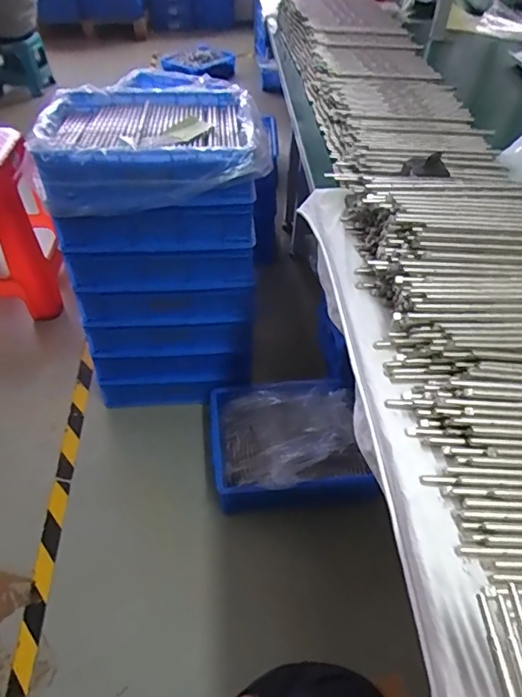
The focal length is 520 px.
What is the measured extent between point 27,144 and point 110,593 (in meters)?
0.996

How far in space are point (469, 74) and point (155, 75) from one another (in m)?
1.129

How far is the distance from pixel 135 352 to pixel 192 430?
0.269 m

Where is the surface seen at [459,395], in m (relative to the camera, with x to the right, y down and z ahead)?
(0.183, 0.044, 0.477)

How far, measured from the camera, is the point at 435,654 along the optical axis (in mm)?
358

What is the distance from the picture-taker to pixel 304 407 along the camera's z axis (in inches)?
49.38

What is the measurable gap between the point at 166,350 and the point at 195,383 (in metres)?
0.124

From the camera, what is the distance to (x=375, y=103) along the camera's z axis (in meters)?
0.899

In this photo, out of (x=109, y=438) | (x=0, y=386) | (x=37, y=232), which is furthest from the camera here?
(x=37, y=232)

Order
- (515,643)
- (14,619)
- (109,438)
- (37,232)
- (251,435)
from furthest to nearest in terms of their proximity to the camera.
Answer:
(37,232), (109,438), (251,435), (14,619), (515,643)

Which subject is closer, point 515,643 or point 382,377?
point 515,643

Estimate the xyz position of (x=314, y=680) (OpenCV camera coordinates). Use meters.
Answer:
(0.062, 0.387, 0.602)

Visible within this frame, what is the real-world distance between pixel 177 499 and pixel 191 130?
2.909 feet

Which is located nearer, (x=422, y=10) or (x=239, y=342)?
(x=239, y=342)

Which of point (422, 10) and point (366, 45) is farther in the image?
point (422, 10)

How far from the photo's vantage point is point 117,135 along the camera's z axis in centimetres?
105.8

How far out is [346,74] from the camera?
98.5 cm

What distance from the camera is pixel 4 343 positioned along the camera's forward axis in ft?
5.368

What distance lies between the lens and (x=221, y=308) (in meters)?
1.197

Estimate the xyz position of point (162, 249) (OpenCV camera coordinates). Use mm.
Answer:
(-209, -209, 1093)

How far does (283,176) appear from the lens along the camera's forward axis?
1916mm

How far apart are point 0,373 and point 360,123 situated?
4.455 feet

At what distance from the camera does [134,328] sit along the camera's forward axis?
1235 mm
